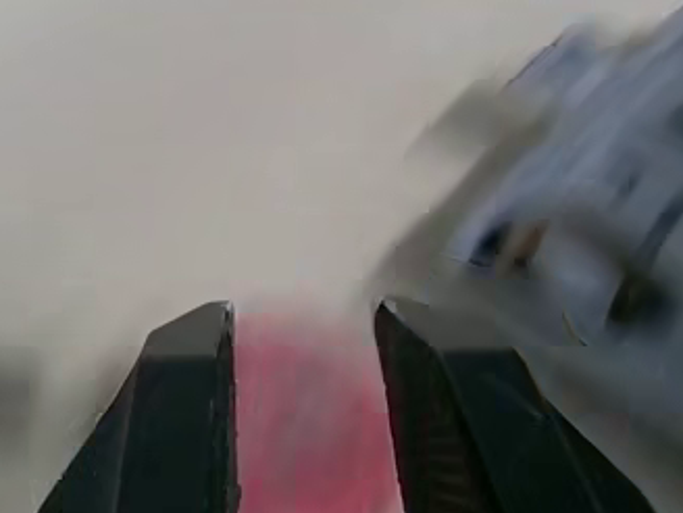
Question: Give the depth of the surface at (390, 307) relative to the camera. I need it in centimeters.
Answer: 9.6

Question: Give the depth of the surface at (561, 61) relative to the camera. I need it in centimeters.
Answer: 28.1

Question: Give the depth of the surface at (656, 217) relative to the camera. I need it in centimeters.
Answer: 24.7

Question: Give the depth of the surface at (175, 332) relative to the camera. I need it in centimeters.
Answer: 8.6

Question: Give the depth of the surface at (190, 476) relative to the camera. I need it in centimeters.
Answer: 6.5

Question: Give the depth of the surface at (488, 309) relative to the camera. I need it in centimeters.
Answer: 20.9

